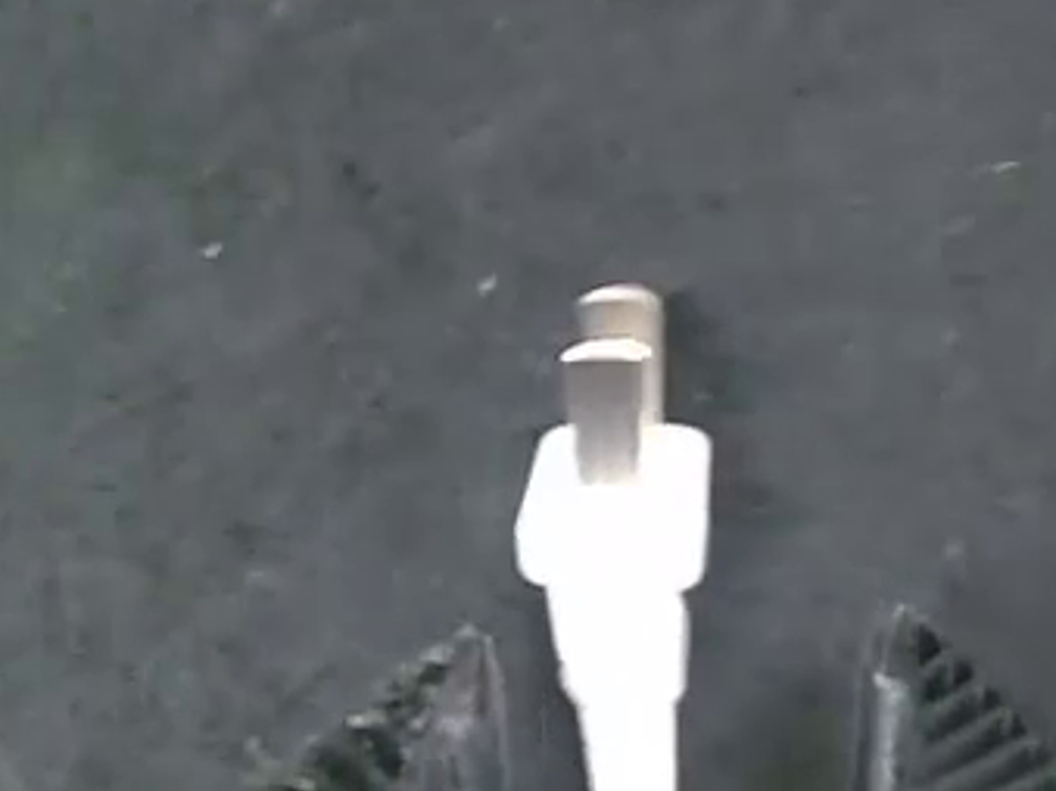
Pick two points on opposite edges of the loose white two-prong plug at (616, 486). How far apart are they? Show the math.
True size ≈ 4.4 cm
Opposite edges: (585, 753), (640, 286)
Apparent size = √((640 - 585)² + (753 - 286)²) = 470 px
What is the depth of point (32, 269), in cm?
12.0
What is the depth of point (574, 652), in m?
0.12
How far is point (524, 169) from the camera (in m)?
0.12
